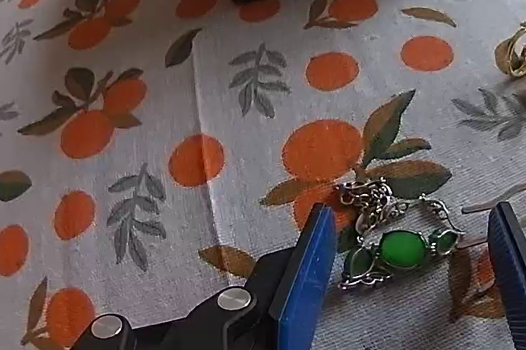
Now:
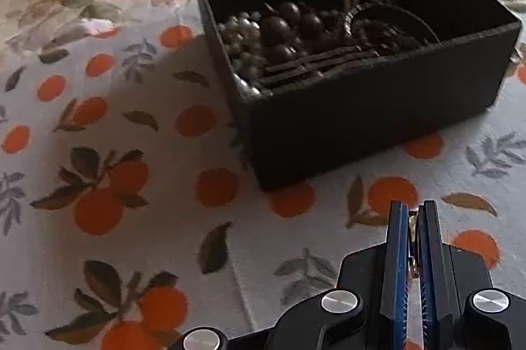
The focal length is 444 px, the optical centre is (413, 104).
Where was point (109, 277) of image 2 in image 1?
[85, 78]
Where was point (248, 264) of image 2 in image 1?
[207, 58]
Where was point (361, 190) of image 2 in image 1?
[324, 2]
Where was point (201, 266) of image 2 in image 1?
[166, 62]
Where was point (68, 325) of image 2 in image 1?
[40, 121]
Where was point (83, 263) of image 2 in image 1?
[66, 71]
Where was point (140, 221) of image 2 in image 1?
[123, 34]
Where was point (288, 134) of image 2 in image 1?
out of view
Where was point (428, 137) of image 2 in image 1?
out of view
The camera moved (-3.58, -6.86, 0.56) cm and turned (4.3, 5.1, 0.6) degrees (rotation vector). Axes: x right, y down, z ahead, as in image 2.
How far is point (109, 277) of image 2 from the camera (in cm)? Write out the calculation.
Same point in image 1: (85, 78)
Lens distortion: too large to triangulate
Estimated depth ≈ 13.8 cm
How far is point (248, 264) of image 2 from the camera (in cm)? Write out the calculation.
Same point in image 1: (207, 58)
Lens distortion: too large to triangulate
Estimated depth ≈ 15.6 cm
